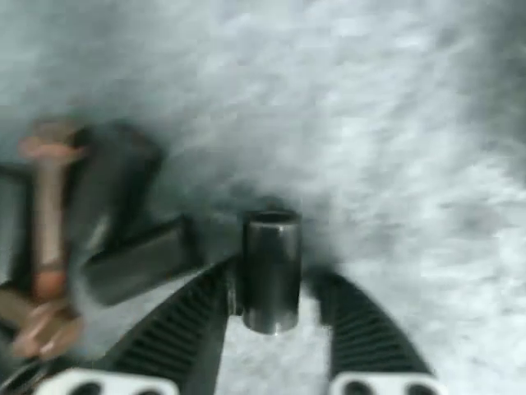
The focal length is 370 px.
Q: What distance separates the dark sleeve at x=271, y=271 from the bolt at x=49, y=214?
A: 7.7 centimetres.
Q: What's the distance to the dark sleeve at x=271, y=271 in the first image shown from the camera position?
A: 10.5 centimetres.
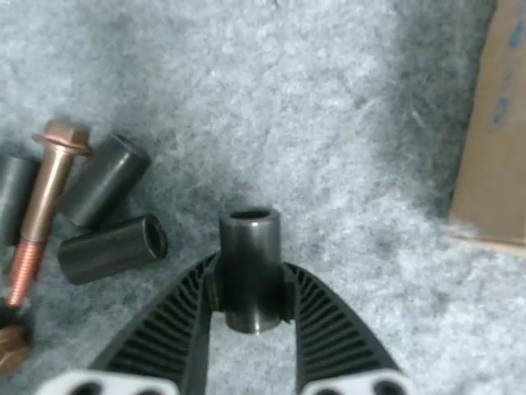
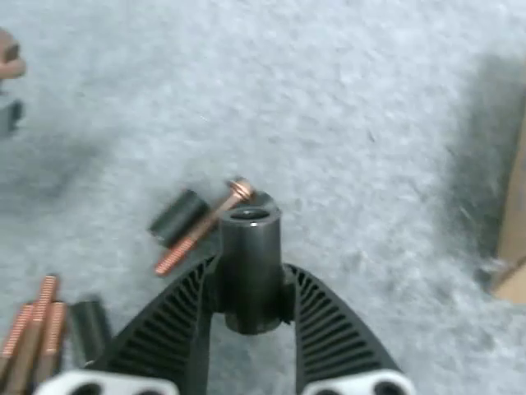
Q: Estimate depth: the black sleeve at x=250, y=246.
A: 11.0 centimetres.
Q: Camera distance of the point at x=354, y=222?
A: 20.9 centimetres.
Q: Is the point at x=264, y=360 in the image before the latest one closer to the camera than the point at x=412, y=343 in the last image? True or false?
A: True.
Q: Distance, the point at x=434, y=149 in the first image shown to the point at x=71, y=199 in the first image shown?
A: 11.4 centimetres.
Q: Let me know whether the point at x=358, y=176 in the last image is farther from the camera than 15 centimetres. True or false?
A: True.
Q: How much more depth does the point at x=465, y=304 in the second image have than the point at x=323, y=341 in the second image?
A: 3.7 centimetres.
